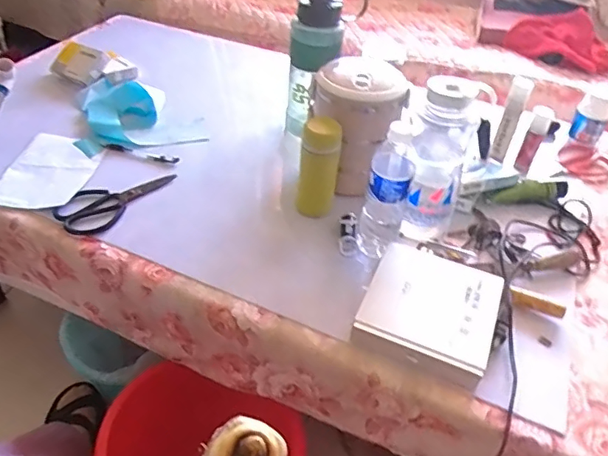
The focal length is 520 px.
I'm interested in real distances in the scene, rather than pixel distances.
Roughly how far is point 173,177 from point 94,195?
13.5 centimetres

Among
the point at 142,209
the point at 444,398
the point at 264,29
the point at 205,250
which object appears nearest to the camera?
the point at 444,398

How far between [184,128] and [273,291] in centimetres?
46.9

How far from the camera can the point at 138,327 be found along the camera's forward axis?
2.748 ft

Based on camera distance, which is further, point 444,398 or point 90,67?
point 90,67

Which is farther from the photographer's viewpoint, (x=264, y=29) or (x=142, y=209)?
(x=264, y=29)

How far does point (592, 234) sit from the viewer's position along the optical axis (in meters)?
0.871

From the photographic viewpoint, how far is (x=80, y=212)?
833 mm

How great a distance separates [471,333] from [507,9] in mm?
1302

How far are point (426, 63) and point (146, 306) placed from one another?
1074 mm

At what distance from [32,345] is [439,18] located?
1527mm

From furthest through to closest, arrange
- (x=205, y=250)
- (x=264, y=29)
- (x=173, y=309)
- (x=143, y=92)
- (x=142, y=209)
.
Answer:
(x=264, y=29) > (x=143, y=92) > (x=205, y=250) > (x=142, y=209) > (x=173, y=309)

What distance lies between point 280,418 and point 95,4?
1732 mm

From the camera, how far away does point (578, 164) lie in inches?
40.75

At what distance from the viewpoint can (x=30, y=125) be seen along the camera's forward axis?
1020 mm

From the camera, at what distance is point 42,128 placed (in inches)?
41.78

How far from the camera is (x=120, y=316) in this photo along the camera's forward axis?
2.743 ft

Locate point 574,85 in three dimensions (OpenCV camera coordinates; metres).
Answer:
(0.727, -0.384, 1.436)

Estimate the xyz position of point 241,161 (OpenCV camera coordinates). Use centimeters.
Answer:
(-12.3, -13.1, 102.0)

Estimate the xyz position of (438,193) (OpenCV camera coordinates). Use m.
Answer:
(0.199, -0.051, 0.788)

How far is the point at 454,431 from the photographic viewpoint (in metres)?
0.663

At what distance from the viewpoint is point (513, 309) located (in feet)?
2.411

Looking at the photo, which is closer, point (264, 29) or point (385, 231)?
point (385, 231)
